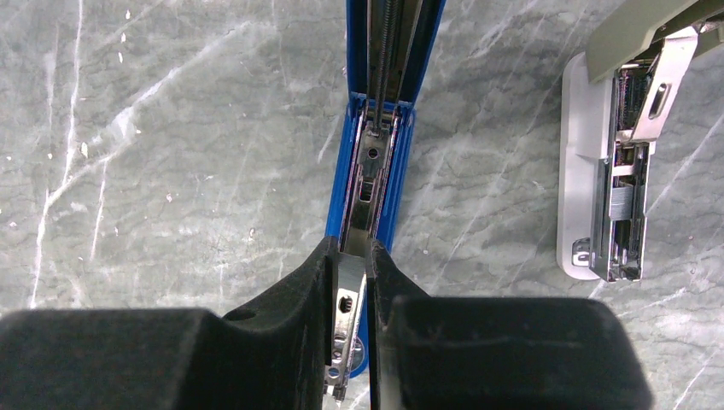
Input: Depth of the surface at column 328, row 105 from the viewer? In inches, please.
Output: 6.9 in
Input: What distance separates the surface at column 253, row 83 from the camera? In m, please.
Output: 0.176 m
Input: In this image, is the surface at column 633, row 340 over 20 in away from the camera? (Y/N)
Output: N
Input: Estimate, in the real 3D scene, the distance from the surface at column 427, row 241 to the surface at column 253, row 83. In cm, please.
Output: 11.5 cm
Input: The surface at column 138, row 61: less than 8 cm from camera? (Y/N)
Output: N
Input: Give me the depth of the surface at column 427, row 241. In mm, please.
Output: 191 mm
